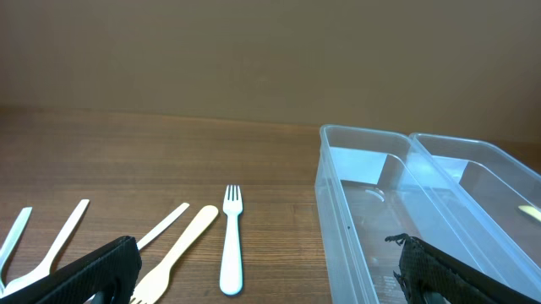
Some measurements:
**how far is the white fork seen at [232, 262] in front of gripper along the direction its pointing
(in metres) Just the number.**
0.136

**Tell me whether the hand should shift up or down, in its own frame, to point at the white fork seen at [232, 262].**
down

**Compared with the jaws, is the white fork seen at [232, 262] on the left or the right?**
left

